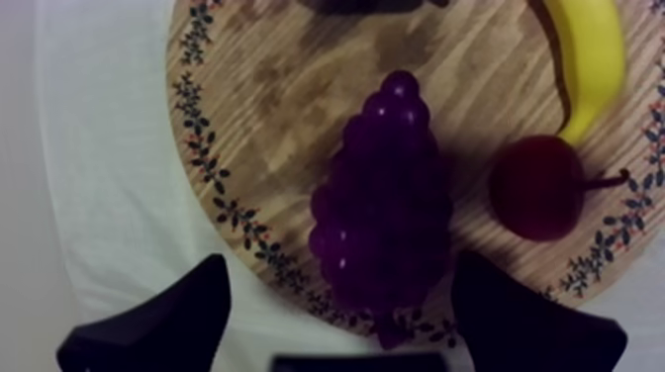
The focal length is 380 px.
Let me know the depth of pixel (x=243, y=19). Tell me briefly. Maybe 8 inches.
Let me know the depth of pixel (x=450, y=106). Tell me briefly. Maybe 8 inches.
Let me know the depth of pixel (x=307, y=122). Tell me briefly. Maybe 9 inches.
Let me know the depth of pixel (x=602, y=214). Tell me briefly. Maybe 7 inches.
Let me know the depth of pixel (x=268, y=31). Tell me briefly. Maybe 8 inches.
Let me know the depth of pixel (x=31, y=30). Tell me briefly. Maybe 11 inches.
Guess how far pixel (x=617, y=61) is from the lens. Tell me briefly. Roughly 5 inches.
